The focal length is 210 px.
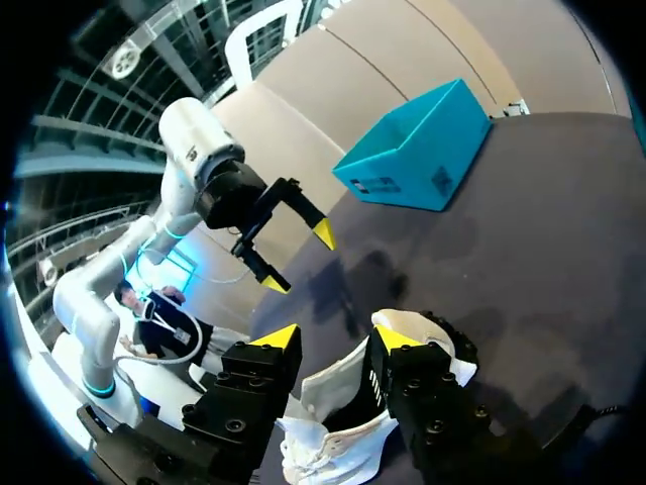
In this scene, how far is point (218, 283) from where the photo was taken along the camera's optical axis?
1737 millimetres

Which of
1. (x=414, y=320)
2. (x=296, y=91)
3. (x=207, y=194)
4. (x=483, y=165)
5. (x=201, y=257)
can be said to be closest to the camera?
(x=414, y=320)

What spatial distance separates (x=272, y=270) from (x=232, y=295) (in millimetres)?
1816

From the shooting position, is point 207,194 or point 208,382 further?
point 208,382

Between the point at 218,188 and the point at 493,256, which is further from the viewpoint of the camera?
the point at 493,256

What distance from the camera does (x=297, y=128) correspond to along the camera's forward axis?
1.558 metres

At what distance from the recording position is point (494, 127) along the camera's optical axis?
0.337 meters

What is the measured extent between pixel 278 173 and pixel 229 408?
1607mm

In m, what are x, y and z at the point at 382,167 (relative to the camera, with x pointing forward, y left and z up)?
(0.368, -0.083, 0.151)

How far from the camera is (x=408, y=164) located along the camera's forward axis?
0.306 m

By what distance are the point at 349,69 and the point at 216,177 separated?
73.56 inches

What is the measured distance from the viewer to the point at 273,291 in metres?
0.839

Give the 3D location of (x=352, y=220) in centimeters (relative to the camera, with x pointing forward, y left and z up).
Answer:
(63.7, -4.7, 8.4)

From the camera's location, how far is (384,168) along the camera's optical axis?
367 millimetres

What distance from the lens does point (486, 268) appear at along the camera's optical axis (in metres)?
0.220

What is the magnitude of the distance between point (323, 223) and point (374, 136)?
53.5 cm

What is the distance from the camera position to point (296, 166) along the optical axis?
154.8 cm

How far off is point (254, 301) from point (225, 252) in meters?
0.555

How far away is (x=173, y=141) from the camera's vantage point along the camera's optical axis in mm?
221

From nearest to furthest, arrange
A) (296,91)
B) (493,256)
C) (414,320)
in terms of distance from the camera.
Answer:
(414,320) → (493,256) → (296,91)

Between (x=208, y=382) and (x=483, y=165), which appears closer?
(x=483, y=165)

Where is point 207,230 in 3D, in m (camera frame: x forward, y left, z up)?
(1.671, 1.179, 0.162)

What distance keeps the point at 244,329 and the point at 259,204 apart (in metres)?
2.027
